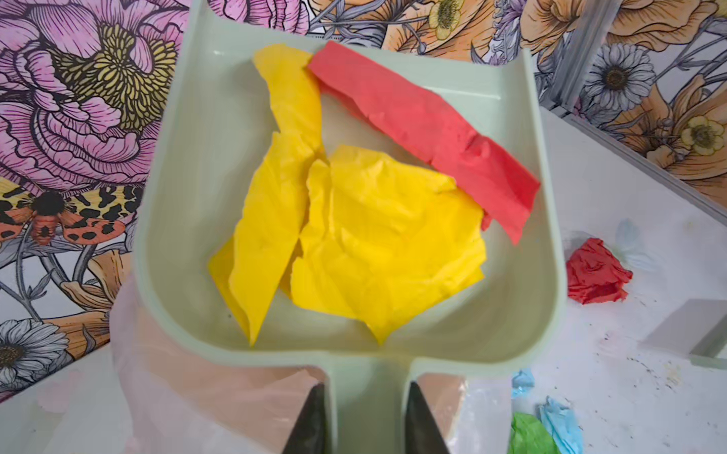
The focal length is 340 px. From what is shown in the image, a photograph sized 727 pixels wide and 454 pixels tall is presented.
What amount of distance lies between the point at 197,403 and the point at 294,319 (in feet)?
0.376

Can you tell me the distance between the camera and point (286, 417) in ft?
0.573

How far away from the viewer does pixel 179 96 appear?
0.100m

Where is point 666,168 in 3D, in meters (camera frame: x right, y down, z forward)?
(0.570, -0.105, 0.633)

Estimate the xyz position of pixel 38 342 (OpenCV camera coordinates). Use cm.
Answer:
(-41.5, 13.7, 44.5)

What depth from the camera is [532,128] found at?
0.392 ft

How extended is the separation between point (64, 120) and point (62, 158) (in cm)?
3.8

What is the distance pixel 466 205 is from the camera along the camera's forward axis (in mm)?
109

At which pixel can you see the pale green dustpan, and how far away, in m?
[175, 212], 0.098 m

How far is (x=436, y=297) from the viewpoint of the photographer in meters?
0.107

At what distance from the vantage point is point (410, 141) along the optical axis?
0.110 metres

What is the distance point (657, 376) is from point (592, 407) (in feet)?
0.299

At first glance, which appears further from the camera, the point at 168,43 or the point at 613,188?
the point at 613,188

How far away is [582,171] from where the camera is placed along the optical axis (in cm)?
58.9

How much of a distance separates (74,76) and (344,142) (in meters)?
0.306

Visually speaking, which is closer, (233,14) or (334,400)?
(334,400)

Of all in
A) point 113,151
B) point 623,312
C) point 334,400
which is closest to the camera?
point 334,400

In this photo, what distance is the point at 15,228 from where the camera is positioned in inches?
13.48
